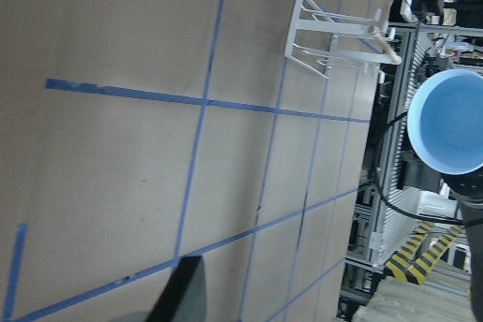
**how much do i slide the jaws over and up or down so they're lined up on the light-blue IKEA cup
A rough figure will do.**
14 cm to the right, 2 cm up.

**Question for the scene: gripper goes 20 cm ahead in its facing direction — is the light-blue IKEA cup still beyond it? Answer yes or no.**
Yes.

